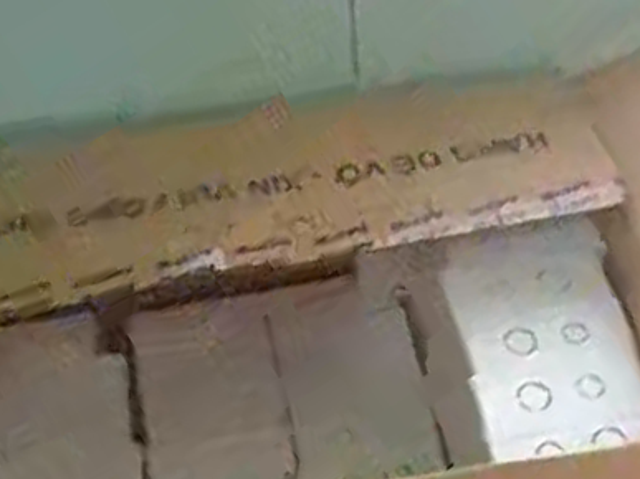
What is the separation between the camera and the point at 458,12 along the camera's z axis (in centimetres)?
73.1

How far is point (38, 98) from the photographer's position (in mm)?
579

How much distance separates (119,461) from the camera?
29.31 inches

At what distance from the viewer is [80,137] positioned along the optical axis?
619 millimetres

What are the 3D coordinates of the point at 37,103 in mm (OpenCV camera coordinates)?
(-147, -69, 580)

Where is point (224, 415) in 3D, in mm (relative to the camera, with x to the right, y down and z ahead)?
(-67, 124, 748)

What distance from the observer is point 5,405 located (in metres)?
0.683

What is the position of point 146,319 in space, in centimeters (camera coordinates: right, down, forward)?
(-10.8, 5.1, 67.4)

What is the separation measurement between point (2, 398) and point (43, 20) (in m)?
0.260

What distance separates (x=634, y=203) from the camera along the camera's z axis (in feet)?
2.230

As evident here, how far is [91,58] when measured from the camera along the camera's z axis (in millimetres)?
575

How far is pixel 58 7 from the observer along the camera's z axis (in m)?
0.528

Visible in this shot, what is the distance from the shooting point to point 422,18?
28.66 inches
